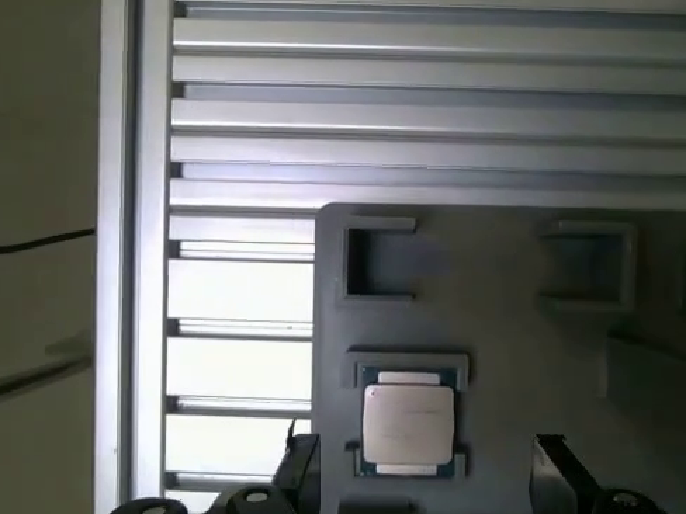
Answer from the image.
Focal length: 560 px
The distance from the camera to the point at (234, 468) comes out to 11 inches.
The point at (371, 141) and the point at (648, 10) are 6 inches apart.
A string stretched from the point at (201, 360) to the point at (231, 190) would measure 3 inches.
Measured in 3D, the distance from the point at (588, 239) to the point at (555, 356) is 2 inches.
